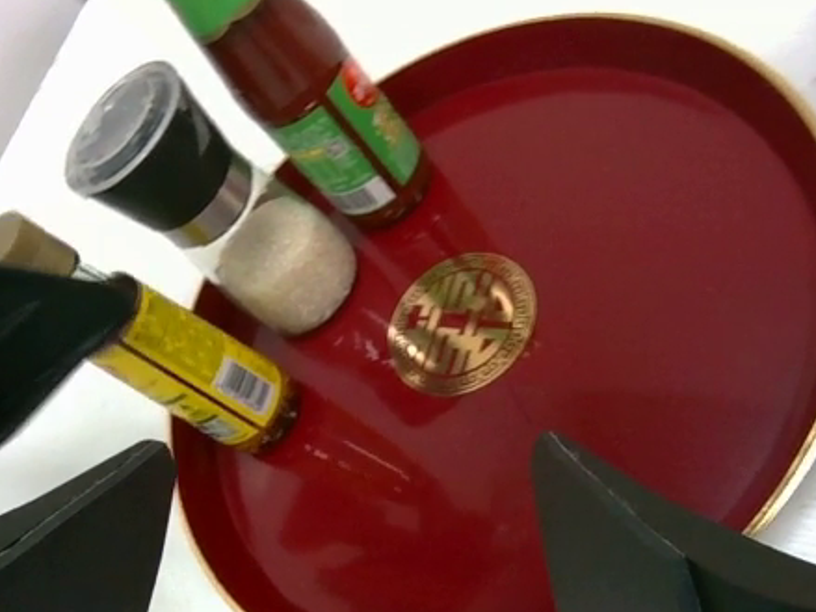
The separation between the fingertips and the sauce bottle seen at x=283, y=62 measures 200 millimeters.
